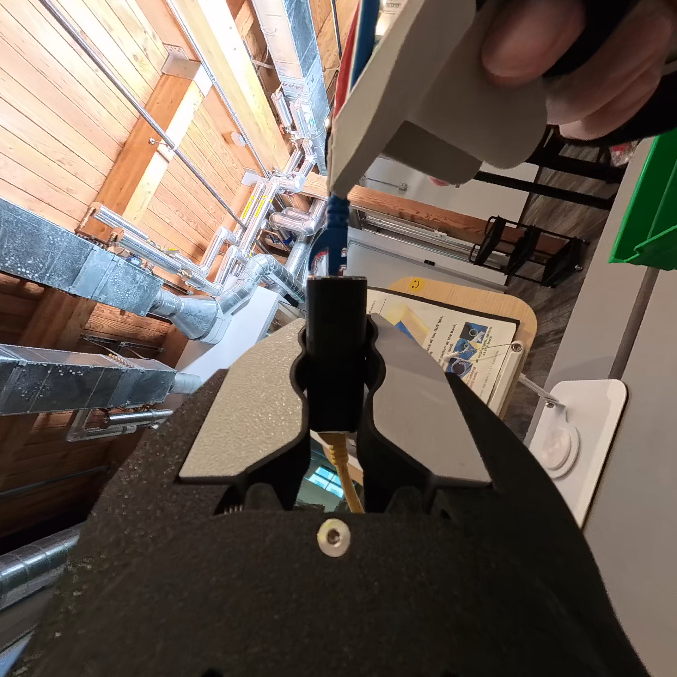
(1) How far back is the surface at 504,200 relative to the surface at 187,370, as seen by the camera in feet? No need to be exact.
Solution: Estimated 6 ft.
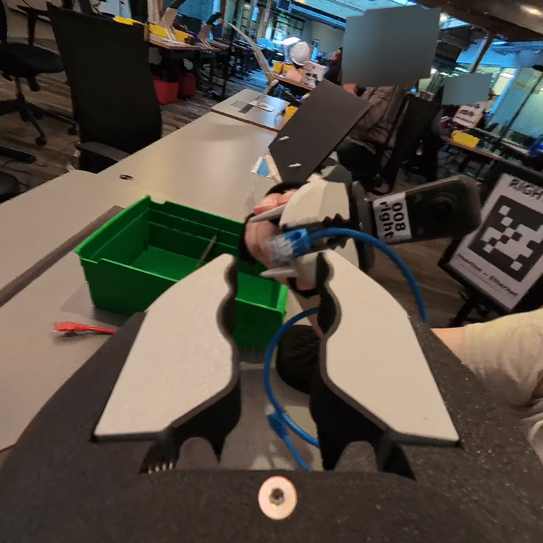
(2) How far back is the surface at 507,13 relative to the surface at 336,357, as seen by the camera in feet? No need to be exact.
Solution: Estimated 15 ft.
